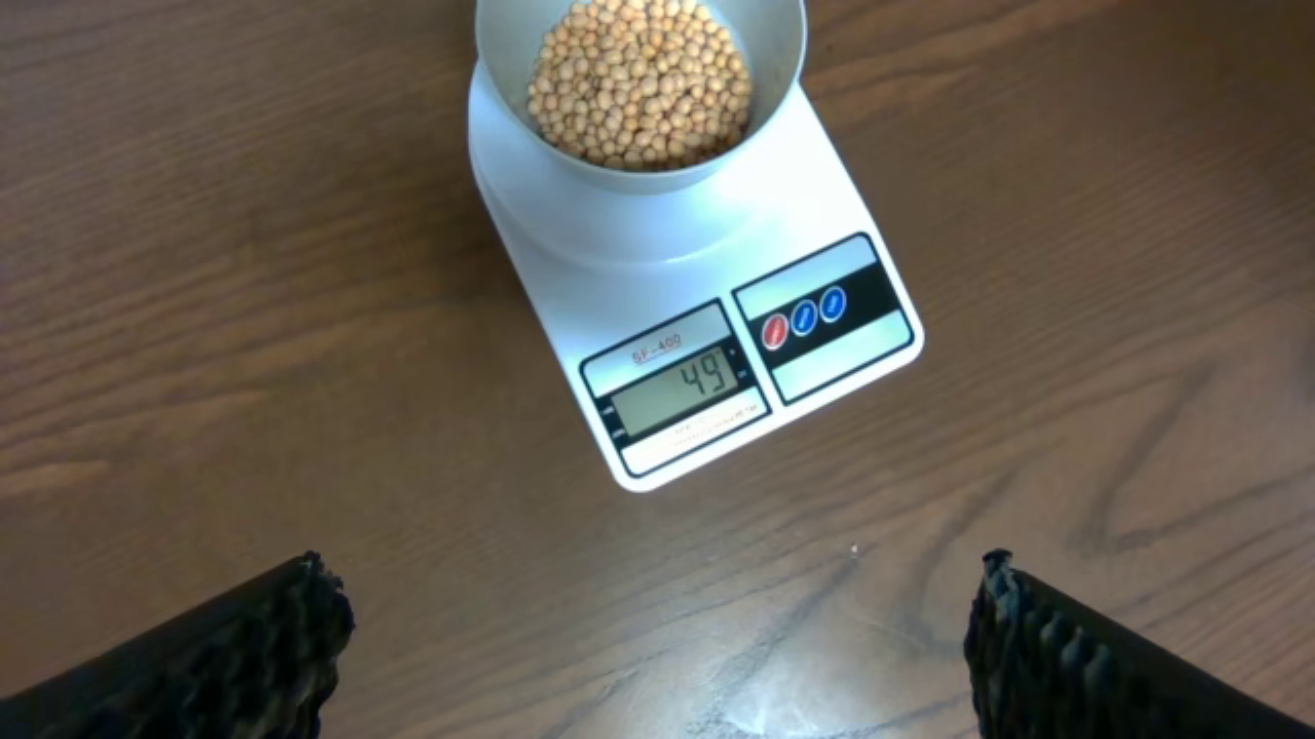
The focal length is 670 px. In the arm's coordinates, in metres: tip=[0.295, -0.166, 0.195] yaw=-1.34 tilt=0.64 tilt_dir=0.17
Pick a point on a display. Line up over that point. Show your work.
Display: at (683, 380)
Where the gripper would land: (636, 530)
Error right in the image: about 0.019 m
Error up in the image: about 0.063 m
Image right, in the arm's axes = (cos(yaw), sin(yaw)) = (cos(-1.34), sin(-1.34)) = (0.229, -0.973)
Image up, in the arm's axes = (-sin(yaw), cos(yaw)) = (0.973, 0.229)
Move = error right * image right + error up * image up = 0.019 * (0.229, -0.973) + 0.063 * (0.973, 0.229) = (0.066, -0.004) m
Goal = tip + move = (0.295, -0.166) + (0.066, -0.004) = (0.361, -0.170) m
Length of the move = sqrt(0.066^2 + (-0.004)^2) = 0.066 m
Already lined up (within 0.02 m)? 0.066 >= 0.02, so no
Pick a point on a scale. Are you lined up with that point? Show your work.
Scale: at (539, 247)
Where the gripper would land: (636, 530)
Error right in the image: about -0.044 m
Error up in the image: about 0.119 m
Image right, in the arm's axes = (cos(yaw), sin(yaw)) = (cos(-1.34), sin(-1.34)) = (0.229, -0.973)
Image up, in the arm's axes = (-sin(yaw), cos(yaw)) = (0.973, 0.229)
Move = error right * image right + error up * image up = -0.044 * (0.229, -0.973) + 0.119 * (0.973, 0.229) = (0.106, 0.070) m
Goal = tip + move = (0.295, -0.166) + (0.106, 0.070) = (0.401, -0.096) m
Length of the move = sqrt(0.106^2 + 0.070^2) = 0.127 m
Lined up (within 0.02 m)? 0.127 >= 0.02, so no
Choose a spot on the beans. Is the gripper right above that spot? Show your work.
Beans: at (642, 81)
Where the gripper would land: (636, 530)
Error right in the image: about -0.002 m
Error up in the image: about 0.179 m
Image right, in the arm's axes = (cos(yaw), sin(yaw)) = (cos(-1.34), sin(-1.34)) = (0.229, -0.973)
Image up, in the arm's axes = (-sin(yaw), cos(yaw)) = (0.973, 0.229)
Move = error right * image right + error up * image up = -0.002 * (0.229, -0.973) + 0.179 * (0.973, 0.229) = (0.174, 0.043) m
Goal = tip + move = (0.295, -0.166) + (0.174, 0.043) = (0.469, -0.123) m
Length of the move = sqrt(0.174^2 + 0.043^2) = 0.179 m
Lined up (within 0.02 m)? 0.179 >= 0.02, so no
